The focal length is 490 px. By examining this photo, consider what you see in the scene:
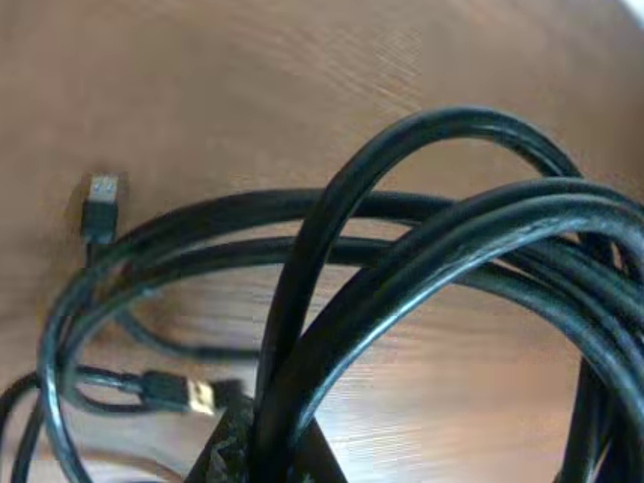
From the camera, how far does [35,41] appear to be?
8.17 inches

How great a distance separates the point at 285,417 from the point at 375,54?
0.323 meters

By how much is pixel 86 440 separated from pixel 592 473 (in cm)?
21.7

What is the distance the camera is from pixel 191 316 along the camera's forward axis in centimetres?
26.4

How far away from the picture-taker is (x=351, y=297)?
7.3 cm

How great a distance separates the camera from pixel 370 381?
1.184 feet

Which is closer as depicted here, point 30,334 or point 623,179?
point 30,334

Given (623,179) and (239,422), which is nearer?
(239,422)

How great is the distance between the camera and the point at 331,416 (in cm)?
33.6

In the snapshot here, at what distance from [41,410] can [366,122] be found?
0.263 metres

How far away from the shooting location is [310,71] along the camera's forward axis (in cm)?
31.2

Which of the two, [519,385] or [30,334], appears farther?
[519,385]

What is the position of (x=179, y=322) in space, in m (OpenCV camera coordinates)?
(-0.078, 0.044, 0.260)

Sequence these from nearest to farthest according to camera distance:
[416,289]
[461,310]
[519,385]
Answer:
1. [416,289]
2. [461,310]
3. [519,385]

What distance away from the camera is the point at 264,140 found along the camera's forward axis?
0.953ft

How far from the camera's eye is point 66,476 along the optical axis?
0.211 metres

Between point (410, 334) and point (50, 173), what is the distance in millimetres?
279

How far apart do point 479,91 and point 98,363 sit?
37.1cm

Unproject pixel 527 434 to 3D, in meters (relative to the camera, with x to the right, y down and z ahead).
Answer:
(0.211, 0.200, 0.520)

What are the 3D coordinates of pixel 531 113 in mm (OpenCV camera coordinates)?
(204, -125, 498)

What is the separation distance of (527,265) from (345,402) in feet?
0.912

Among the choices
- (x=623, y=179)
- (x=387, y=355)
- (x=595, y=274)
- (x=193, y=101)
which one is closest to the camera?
(x=595, y=274)

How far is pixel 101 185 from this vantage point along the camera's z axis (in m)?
0.227
